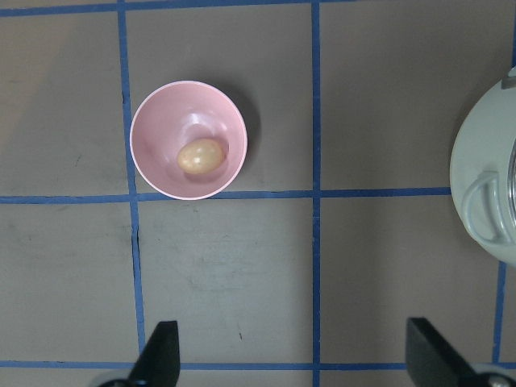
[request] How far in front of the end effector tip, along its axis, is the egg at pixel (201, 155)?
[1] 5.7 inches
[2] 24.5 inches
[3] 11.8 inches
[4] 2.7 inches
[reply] 3
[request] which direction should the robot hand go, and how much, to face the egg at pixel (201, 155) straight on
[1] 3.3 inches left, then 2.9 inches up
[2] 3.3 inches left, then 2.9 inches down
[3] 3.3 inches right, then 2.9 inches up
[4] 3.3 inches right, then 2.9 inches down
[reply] 1
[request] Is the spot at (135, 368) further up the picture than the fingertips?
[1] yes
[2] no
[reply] 2
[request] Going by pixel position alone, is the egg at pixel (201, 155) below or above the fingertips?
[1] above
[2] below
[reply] 1
